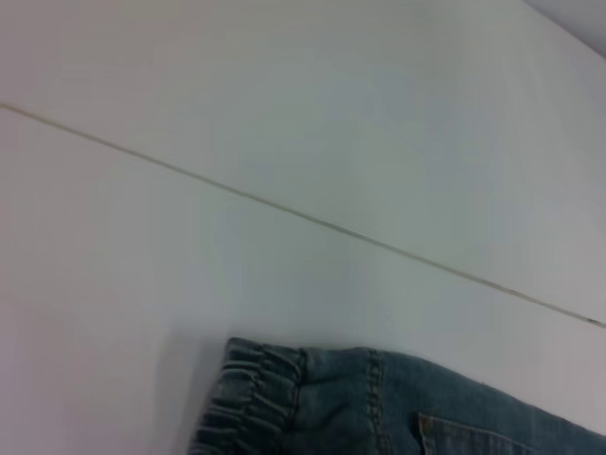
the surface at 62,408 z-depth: 10 in.
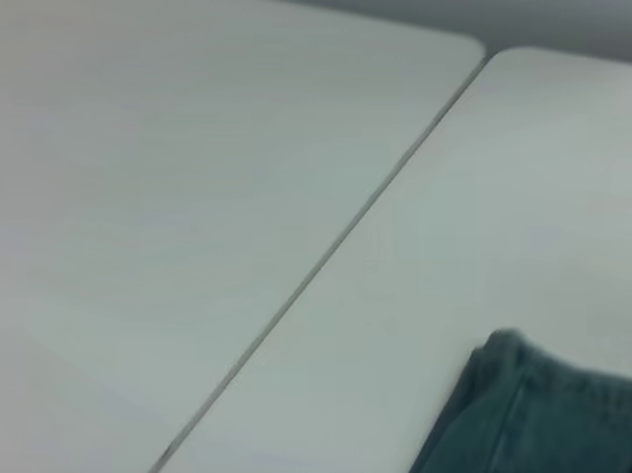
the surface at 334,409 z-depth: 23 in.
